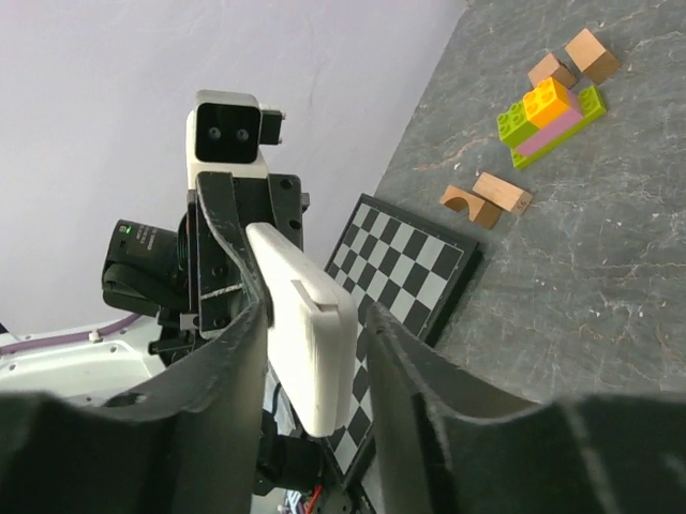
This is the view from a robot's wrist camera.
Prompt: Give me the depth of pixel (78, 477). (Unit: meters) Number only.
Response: 0.039

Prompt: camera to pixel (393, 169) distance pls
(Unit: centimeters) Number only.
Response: 73.6

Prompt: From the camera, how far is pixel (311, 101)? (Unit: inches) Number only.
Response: 30.3

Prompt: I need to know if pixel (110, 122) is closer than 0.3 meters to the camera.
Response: no

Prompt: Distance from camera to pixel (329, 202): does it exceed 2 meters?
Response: no

